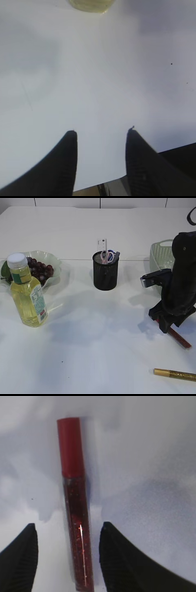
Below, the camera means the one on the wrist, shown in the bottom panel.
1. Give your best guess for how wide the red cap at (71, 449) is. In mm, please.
12 mm, roughly.
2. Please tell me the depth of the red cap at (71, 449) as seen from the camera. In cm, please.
The depth is 10.9 cm.
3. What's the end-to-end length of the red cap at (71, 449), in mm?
That's around 32 mm.
